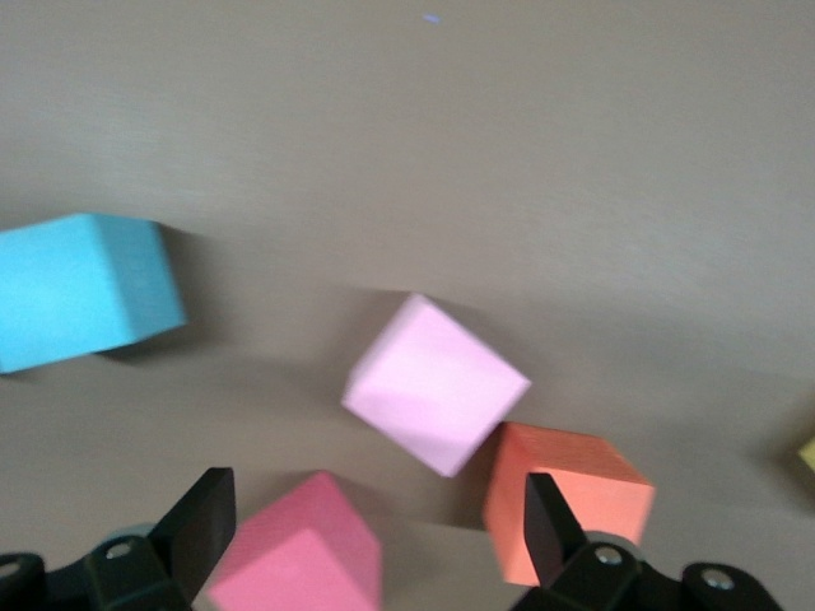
Operator: Sweeping a sheet leftward across the whole view, which ends up covered last: the pink cube near (428, 385) or the orange block near (606, 493)?
Robot: the pink cube
Operator: Printed on a clear overhead transparency and flipped over, which side of the orange block near (606, 493) would the pink cube near (428, 385) show up on, left or right?
Robot: right
Operator: Cropping slivers off the image's upper edge, which object is lost sooner, the pink cube near (428, 385) or the orange block near (606, 493)?
Robot: the pink cube
